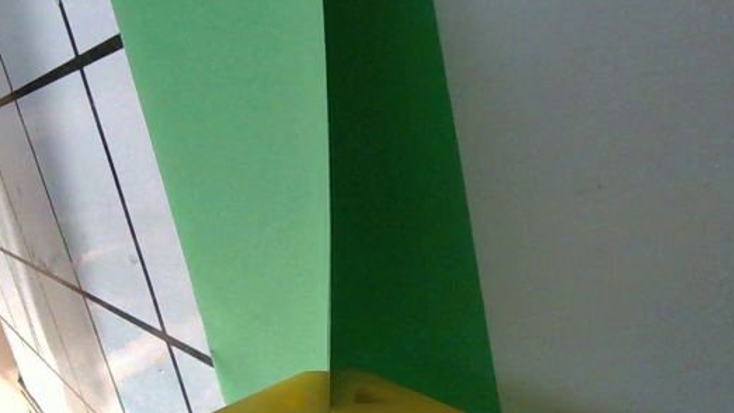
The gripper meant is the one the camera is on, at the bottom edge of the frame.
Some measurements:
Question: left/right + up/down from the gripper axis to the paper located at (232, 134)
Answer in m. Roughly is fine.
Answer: 0.02 left, 0.03 up

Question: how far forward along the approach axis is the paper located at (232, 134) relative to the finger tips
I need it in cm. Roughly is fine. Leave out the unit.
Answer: 4

